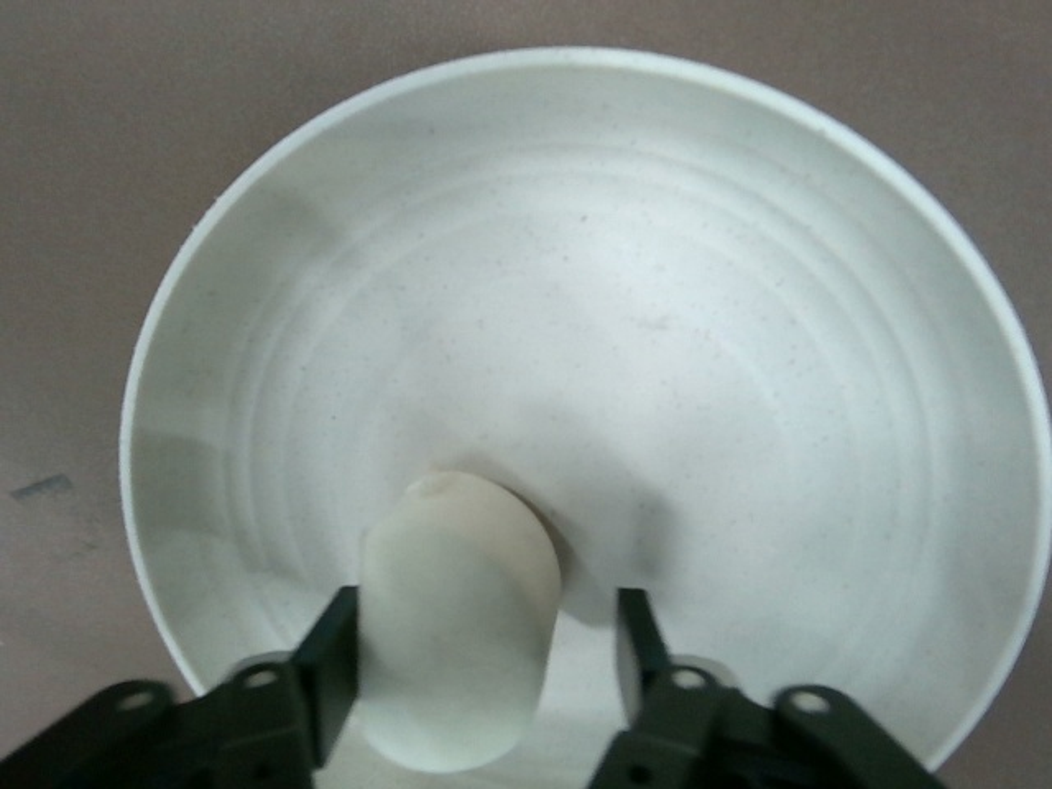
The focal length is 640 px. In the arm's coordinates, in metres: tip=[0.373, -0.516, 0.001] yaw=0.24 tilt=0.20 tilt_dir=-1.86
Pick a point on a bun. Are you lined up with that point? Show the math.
Bun: pixel (462, 625)
Spot straight below the gripper: (491, 642)
Error right in the image ≈ -0.001 m
Error up in the image ≈ 0.023 m
Image right, in the arm's axes = (cos(yaw), sin(yaw)) = (cos(0.24), sin(0.24)) = (0.971, 0.238)
Image up, in the arm's axes = (-sin(yaw), cos(yaw)) = (-0.238, 0.971)
Move = error right × image right + error up × image up = -0.001 × (0.971, 0.238) + 0.023 × (-0.238, 0.971) = (-0.006, 0.022) m
Goal = tip + move = (0.373, -0.516) + (-0.006, 0.022) = (0.367, -0.494) m
Length of the move = √((-0.006)² + 0.022²) = 0.023 m
Lined up (within 0.02 m)? 0.023 ≥ 0.02, so no
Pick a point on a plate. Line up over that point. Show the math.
Plate: pixel (659, 296)
Spot straight below the gripper: (491, 642)
Error right in the image ≈ 0.041 m
Error up in the image ≈ 0.088 m
Image right, in the arm's axes = (cos(yaw), sin(yaw)) = (cos(0.24), sin(0.24)) = (0.971, 0.238)
Image up, in the arm's axes = (-sin(yaw), cos(yaw)) = (-0.238, 0.971)
Move = error right × image right + error up × image up = 0.041 × (0.971, 0.238) + 0.088 × (-0.238, 0.971) = (0.019, 0.095) m
Goal = tip + move = (0.373, -0.516) + (0.019, 0.095) = (0.392, -0.421) m
Length of the move = √(0.019² + 0.095²) = 0.097 m
Already lined up (within 0.02 m)? 0.097 ≥ 0.02, so no
